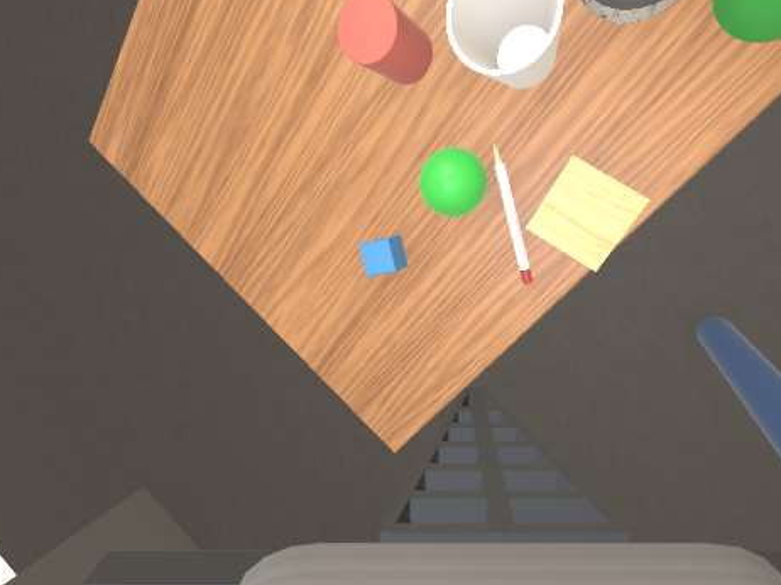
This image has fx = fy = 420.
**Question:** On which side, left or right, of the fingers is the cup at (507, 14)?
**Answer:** right

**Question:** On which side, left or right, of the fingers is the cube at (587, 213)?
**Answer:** right

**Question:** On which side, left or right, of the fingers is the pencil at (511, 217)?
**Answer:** right

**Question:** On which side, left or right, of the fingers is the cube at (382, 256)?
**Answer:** left

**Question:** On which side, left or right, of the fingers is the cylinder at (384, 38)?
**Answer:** left

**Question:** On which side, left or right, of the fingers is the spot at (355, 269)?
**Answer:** left

